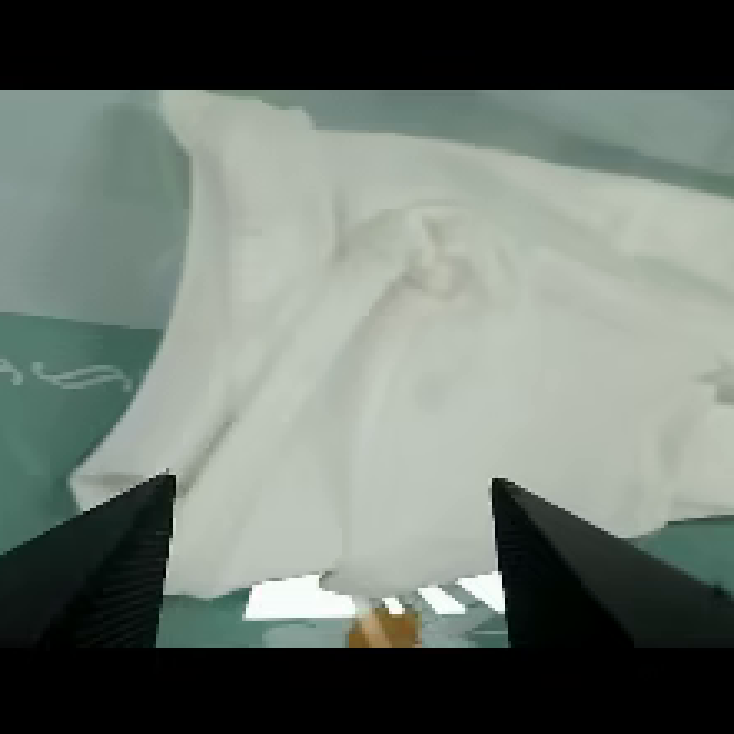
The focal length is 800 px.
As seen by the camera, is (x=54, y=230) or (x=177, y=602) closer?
(x=54, y=230)

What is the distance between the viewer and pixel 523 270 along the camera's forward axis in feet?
1.041

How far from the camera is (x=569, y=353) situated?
34.6cm

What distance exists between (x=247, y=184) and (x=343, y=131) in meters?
0.039

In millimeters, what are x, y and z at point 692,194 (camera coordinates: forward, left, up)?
(338, -135, 72)

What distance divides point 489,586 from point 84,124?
0.883ft

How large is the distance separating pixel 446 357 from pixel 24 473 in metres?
0.161

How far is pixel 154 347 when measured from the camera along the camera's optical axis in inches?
10.26

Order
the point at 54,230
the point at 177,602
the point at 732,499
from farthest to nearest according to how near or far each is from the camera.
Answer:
the point at 732,499, the point at 177,602, the point at 54,230

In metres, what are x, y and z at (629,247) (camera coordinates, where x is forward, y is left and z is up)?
(0.335, -0.109, 0.050)

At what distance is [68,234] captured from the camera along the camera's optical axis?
23.4 centimetres

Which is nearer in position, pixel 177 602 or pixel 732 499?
pixel 177 602

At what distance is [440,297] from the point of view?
12.04 inches

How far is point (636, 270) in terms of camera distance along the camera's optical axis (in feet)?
1.124

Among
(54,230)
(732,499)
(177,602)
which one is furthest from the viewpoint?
(732,499)

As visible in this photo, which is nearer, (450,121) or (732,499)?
(450,121)

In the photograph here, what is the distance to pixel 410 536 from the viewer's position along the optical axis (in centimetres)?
34.5

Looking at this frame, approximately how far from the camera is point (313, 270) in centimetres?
27.7

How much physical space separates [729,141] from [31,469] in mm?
297

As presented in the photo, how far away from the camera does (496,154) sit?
0.951 feet

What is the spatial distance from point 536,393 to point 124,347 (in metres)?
0.177

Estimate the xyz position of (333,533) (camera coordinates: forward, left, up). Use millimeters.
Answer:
(320, 13, -67)

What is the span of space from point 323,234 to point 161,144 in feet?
0.199
